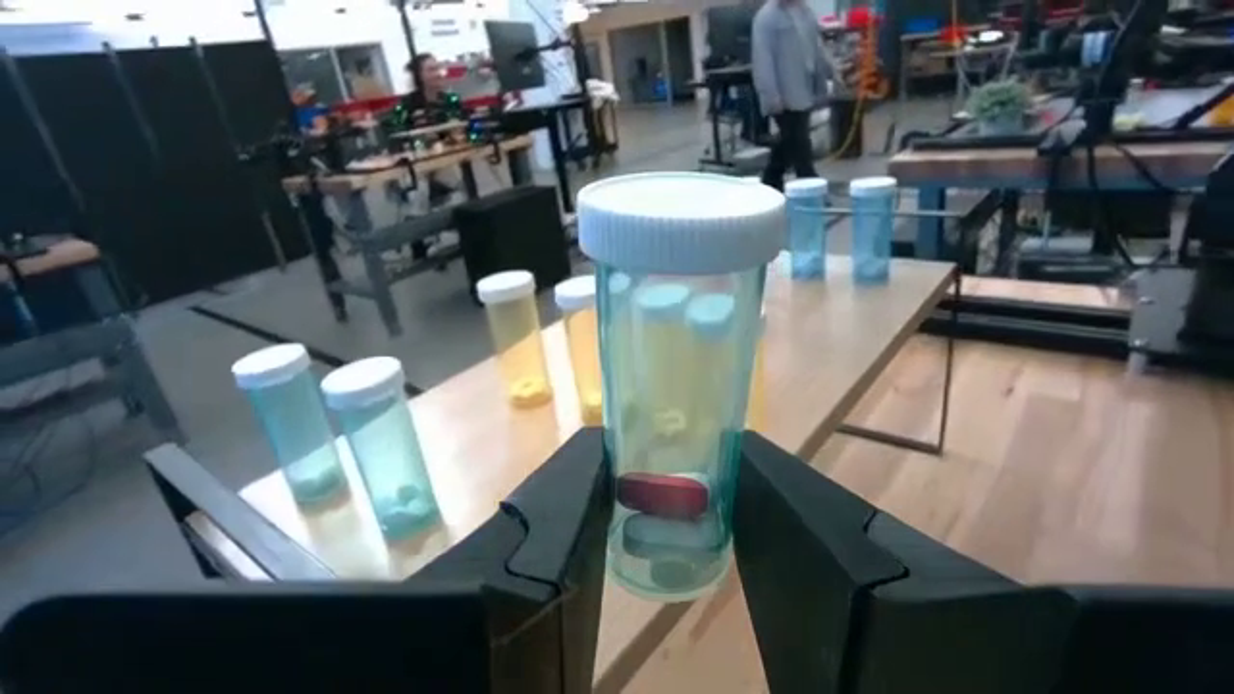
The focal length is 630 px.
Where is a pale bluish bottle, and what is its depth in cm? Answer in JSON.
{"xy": [272, 373], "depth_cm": 23.2}
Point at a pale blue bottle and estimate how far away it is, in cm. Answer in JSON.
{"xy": [872, 191], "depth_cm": 37.5}
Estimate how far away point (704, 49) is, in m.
5.512
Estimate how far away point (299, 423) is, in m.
0.244
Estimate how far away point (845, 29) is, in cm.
508.1
